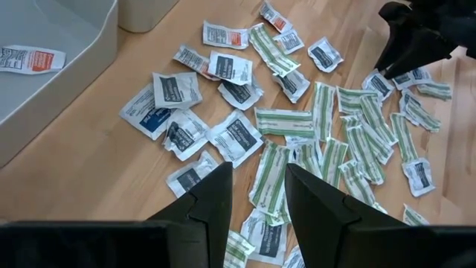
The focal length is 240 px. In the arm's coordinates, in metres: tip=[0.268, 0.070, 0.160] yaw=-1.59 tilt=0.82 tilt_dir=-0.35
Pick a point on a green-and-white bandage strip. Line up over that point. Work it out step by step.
Green-and-white bandage strip: at (278, 122)
Going straight down, the gripper lands at: (198, 213)
Offset right in the picture: about 0.093 m
Offset up in the picture: about 0.115 m
Picture right, in the arm's axes = (cos(yaw), sin(yaw)) = (cos(-1.59), sin(-1.59)) = (-0.019, -1.000)
Picture up, in the arm's axes = (-sin(yaw), cos(yaw)) = (1.000, -0.019)
Move = offset right * picture right + offset up * picture up = 0.093 * (-0.019, -1.000) + 0.115 * (1.000, -0.019) = (0.113, -0.095) m
Goal = tip + move = (0.268, 0.070) + (0.113, -0.095) = (0.381, -0.025) m
Length of the move = sqrt(0.113^2 + (-0.095)^2) = 0.148 m
Lined up to begin with (within 0.02 m)? 0.148 >= 0.02, so no
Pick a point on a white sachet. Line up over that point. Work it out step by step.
White sachet: at (147, 118)
Going straight down, the gripper lands at: (198, 213)
Offset right in the picture: about -0.063 m
Offset up in the picture: about 0.093 m
Picture right, in the arm's axes = (cos(yaw), sin(yaw)) = (cos(-1.59), sin(-1.59)) = (-0.019, -1.000)
Picture up, in the arm's axes = (-sin(yaw), cos(yaw)) = (1.000, -0.019)
Move = offset right * picture right + offset up * picture up = -0.063 * (-0.019, -1.000) + 0.093 * (1.000, -0.019) = (0.094, 0.061) m
Goal = tip + move = (0.268, 0.070) + (0.094, 0.061) = (0.362, 0.131) m
Length of the move = sqrt(0.094^2 + 0.061^2) = 0.112 m
Lined up to begin with (within 0.02 m)? 0.112 >= 0.02, so no
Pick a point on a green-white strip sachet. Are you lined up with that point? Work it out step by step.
Green-white strip sachet: at (324, 91)
Going straight down, the gripper lands at: (198, 213)
Offset right in the picture: about 0.169 m
Offset up in the picture: about 0.174 m
Picture right, in the arm's axes = (cos(yaw), sin(yaw)) = (cos(-1.59), sin(-1.59)) = (-0.019, -1.000)
Picture up, in the arm's axes = (-sin(yaw), cos(yaw)) = (1.000, -0.019)
Move = offset right * picture right + offset up * picture up = 0.169 * (-0.019, -1.000) + 0.174 * (1.000, -0.019) = (0.171, -0.172) m
Goal = tip + move = (0.268, 0.070) + (0.171, -0.172) = (0.439, -0.102) m
Length of the move = sqrt(0.171^2 + (-0.172)^2) = 0.243 m
Lined up (within 0.02 m)? 0.243 >= 0.02, so no
